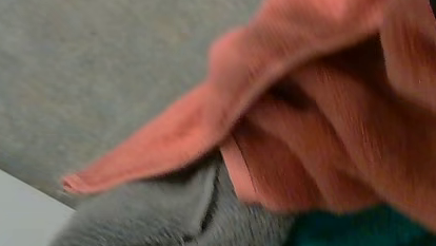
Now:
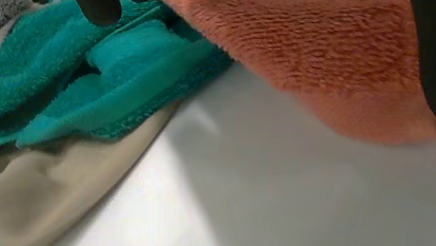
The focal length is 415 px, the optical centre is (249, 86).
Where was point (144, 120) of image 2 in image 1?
out of view
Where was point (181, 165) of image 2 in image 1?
out of view
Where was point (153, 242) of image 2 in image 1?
out of view
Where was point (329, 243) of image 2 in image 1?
out of view
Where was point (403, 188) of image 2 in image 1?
out of view
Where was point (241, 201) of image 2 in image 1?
out of view
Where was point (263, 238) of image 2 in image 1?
out of view
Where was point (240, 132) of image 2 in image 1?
out of view
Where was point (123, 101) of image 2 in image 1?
out of view
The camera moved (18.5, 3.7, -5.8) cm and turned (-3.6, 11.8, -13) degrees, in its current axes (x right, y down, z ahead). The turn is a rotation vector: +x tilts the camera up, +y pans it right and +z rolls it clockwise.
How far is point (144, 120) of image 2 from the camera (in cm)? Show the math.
Same point in image 1: out of view, so can't triangulate
Estimated depth: about 20.4 cm
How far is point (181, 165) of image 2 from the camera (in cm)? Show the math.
Same point in image 1: out of view, so can't triangulate
Estimated depth: about 17.2 cm
